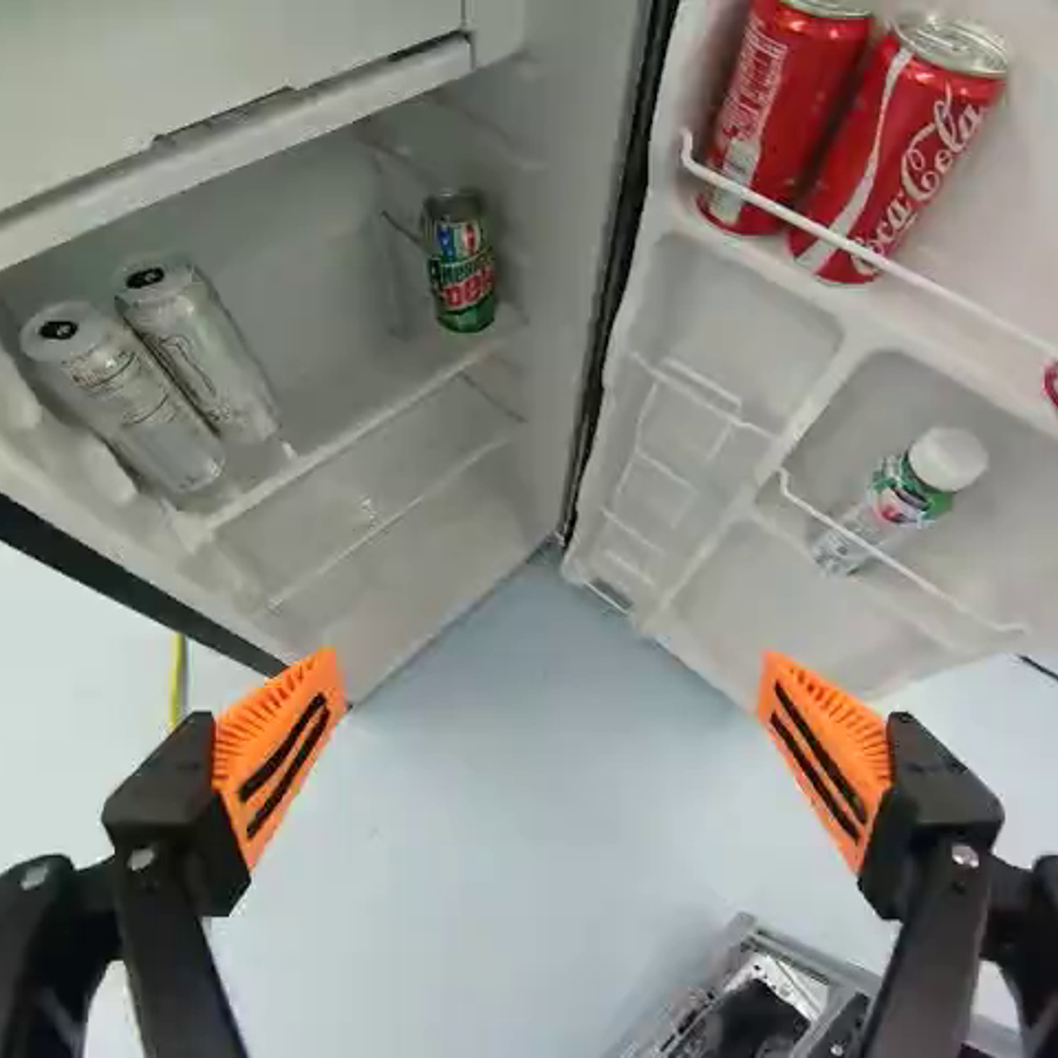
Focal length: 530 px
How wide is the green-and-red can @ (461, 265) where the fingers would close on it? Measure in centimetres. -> Roughly 6.4cm
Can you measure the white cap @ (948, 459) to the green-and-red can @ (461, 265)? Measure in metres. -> Roughly 0.418m
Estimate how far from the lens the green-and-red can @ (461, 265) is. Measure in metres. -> Roughly 0.484m
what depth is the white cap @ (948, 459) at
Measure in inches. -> Roughly 12.8in
